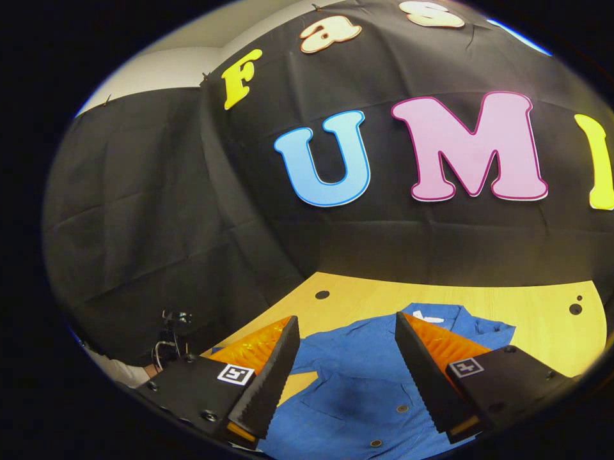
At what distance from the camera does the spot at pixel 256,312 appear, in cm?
Roughly 95.3 cm.

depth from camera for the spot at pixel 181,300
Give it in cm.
Roughly 96.3 cm.

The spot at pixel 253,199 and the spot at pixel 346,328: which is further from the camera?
The spot at pixel 253,199.

